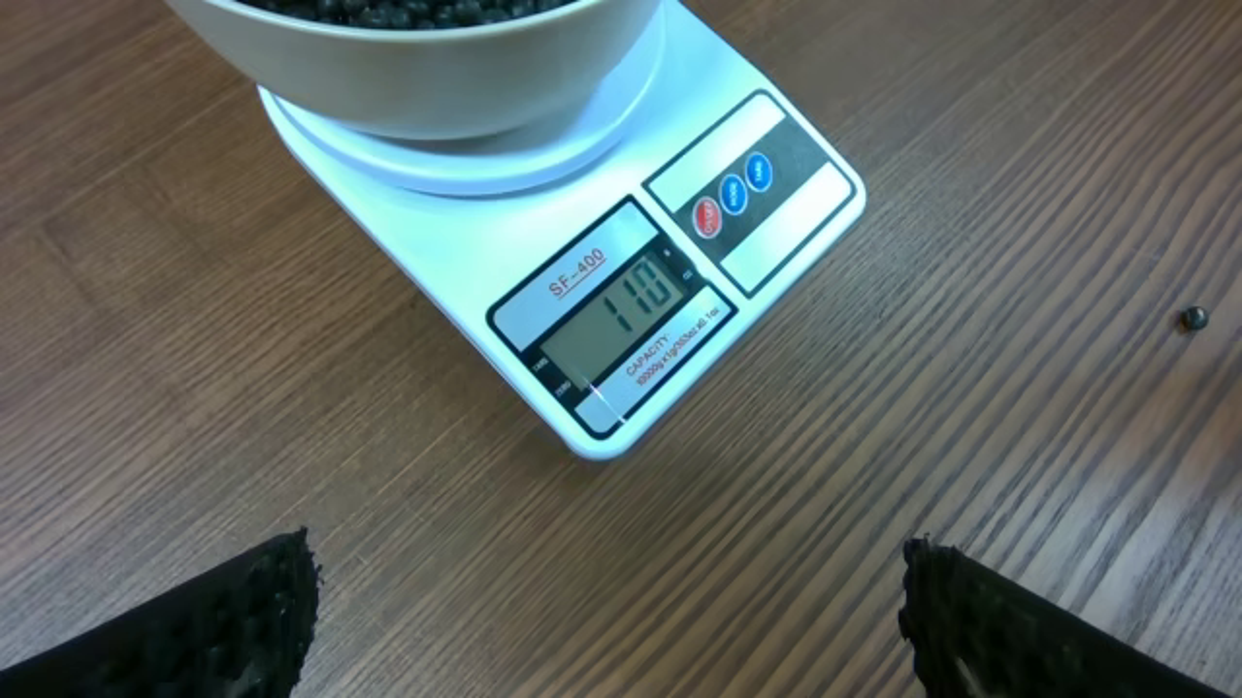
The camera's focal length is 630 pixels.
Which way the display at (645, 293) moves to reach the bowl at (433, 84), left or right in the image: left.
the scale at (602, 233) is the destination; in depth from the camera, the bowl at (433, 84) goes farther
Toward the scale at (602, 233), the bowl at (433, 84) must move in the image in this vertical direction: down.
the depth move for the display at (645, 293) to reach the bowl at (433, 84), relative to the camera, is closer
